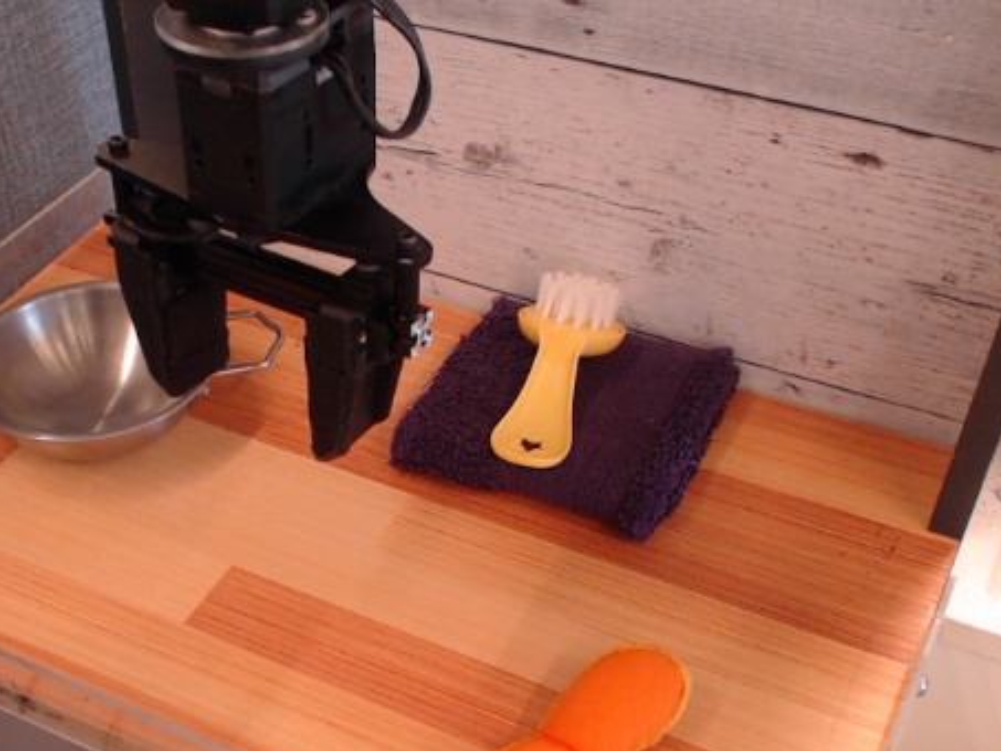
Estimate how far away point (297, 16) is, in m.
0.30
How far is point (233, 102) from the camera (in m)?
0.31
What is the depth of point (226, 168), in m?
0.32
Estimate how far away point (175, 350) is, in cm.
37.6
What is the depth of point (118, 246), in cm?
35.5
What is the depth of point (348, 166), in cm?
34.2
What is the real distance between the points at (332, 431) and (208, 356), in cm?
6.0
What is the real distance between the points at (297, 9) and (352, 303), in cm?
6.8
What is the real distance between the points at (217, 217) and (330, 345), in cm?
4.2
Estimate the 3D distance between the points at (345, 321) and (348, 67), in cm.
6.2
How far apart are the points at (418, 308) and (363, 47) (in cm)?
6.5
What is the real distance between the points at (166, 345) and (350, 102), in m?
0.09
